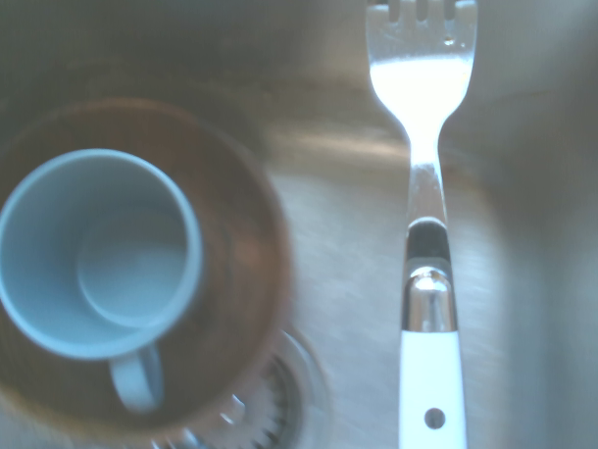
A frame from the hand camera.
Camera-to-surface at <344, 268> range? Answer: 317 mm
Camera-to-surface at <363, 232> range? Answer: 320 mm
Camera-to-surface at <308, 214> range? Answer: 323 mm
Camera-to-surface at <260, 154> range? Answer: 329 mm
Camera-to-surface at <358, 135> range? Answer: 334 mm
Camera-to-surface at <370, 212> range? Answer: 323 mm
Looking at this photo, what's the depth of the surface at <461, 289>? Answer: 316 mm
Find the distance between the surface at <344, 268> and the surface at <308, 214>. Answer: 35 mm
